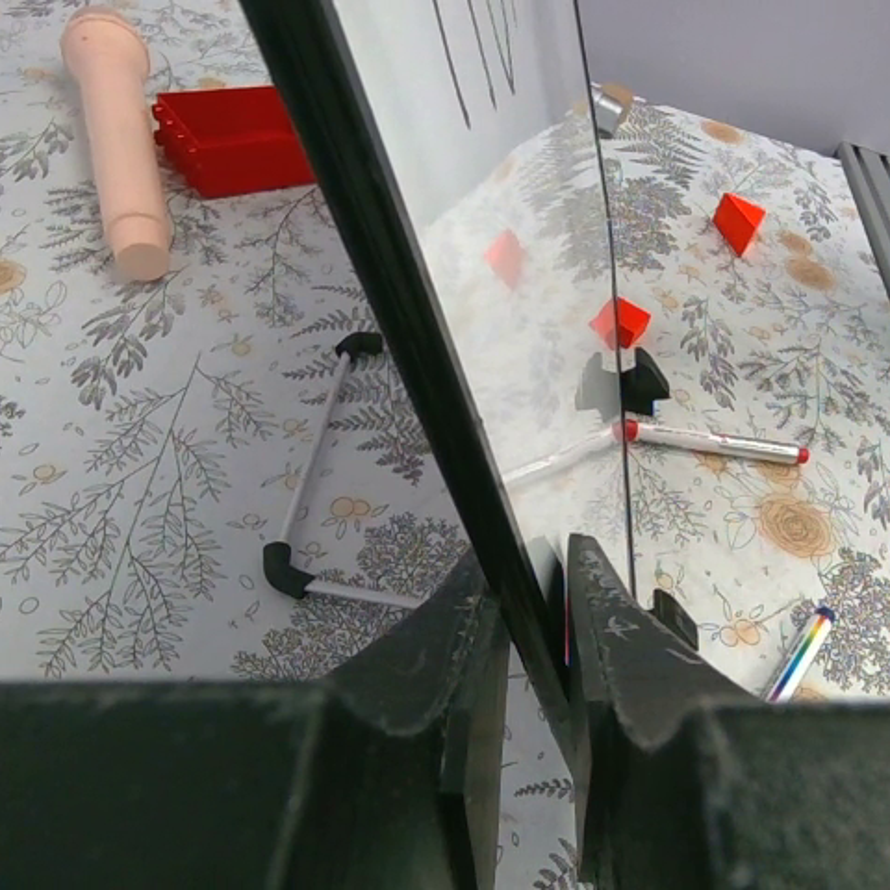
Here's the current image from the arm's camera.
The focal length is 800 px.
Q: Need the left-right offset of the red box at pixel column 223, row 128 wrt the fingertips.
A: 0.197m left.
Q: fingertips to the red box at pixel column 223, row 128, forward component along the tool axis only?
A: 0.382m.
